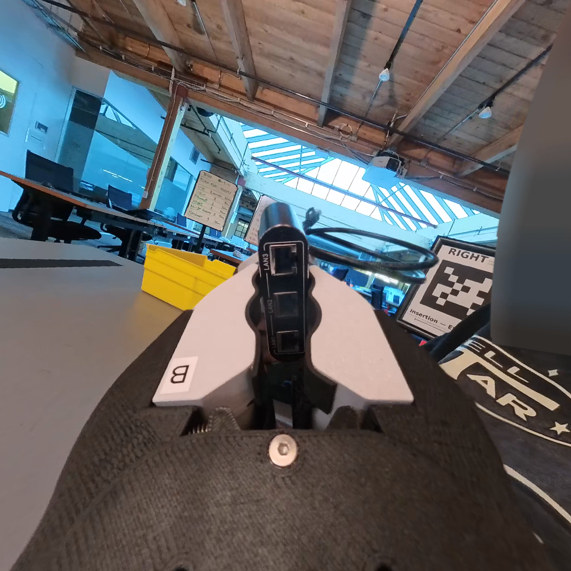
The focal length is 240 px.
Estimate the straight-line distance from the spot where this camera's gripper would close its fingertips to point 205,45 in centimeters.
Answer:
511.8

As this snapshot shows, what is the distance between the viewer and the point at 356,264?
154 mm

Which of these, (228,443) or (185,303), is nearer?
(228,443)

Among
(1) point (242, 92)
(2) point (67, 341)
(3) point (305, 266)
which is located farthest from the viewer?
(1) point (242, 92)

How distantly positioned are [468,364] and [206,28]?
4.868 meters

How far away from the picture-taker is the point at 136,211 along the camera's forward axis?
99.99 inches

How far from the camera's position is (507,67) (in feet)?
7.920

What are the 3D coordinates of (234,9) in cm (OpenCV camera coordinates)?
(-57.2, -307.0, 266.9)

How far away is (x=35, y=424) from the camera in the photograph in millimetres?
171

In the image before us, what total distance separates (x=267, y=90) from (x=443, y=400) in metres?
5.184

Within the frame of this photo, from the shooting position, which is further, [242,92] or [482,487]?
[242,92]

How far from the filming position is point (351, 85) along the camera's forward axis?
334.8cm

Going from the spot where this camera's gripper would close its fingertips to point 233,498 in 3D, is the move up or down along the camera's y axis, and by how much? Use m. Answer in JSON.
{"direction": "down", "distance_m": 0.048}

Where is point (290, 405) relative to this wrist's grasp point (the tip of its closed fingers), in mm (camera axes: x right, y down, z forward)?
(7, 163, 162)

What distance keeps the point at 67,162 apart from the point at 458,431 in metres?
6.322

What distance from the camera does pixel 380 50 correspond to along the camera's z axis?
2.716 meters

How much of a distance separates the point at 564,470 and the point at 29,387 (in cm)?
39.2

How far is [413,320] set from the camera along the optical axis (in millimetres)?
686

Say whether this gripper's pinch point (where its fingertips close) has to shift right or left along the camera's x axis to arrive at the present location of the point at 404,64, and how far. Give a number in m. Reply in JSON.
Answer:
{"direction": "right", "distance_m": 1.380}

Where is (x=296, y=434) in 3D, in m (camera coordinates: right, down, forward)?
(0.002, 0.032, 0.052)

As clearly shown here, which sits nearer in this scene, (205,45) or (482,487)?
(482,487)

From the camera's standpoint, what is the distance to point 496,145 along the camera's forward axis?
3.331 metres

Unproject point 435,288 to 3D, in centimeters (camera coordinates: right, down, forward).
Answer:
(42.8, 0.7, 68.1)

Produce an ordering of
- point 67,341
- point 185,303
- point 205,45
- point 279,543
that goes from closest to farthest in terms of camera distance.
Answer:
point 279,543
point 67,341
point 185,303
point 205,45

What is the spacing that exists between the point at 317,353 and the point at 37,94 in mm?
6201

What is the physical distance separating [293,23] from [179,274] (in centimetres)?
379.2

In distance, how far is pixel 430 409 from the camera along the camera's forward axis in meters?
0.060
